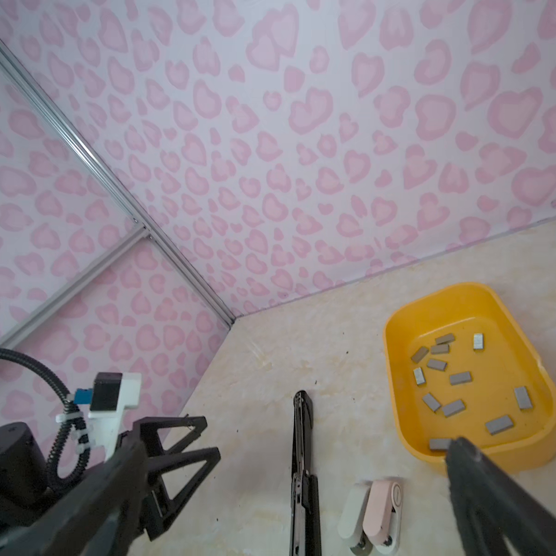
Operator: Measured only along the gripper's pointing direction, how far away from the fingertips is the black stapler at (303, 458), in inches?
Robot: About 9.5 in.
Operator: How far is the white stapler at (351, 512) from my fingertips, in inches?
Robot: The gap is 13.4 in.
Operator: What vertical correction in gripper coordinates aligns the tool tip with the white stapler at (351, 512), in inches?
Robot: The TCP, moving up or down in gripper coordinates to center on the white stapler at (351, 512), needs to go 11.8 in down.
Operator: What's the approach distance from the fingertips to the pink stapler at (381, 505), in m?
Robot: 0.140 m.
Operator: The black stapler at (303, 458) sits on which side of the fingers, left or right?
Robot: Right, judging by the image.
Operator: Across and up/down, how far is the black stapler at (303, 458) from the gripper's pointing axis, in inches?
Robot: The gripper should go 0.7 in right and 13.7 in down.
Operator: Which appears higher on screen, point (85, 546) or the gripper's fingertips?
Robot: In the image, the gripper's fingertips appear higher than point (85, 546).
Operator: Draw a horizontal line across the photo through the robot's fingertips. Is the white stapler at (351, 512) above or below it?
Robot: In the photo, the white stapler at (351, 512) is below the robot's fingertips.
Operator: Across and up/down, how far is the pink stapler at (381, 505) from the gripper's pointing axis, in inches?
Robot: Aligning the claw with the pink stapler at (381, 505) in the tool frame takes 4.0 in right and 11.0 in down.
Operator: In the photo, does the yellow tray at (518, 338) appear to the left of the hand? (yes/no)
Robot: No.
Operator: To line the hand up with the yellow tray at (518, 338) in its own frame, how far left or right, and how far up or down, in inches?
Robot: To line the gripper up with the yellow tray at (518, 338) in its own frame, it should move 10.6 in right and 5.4 in down.
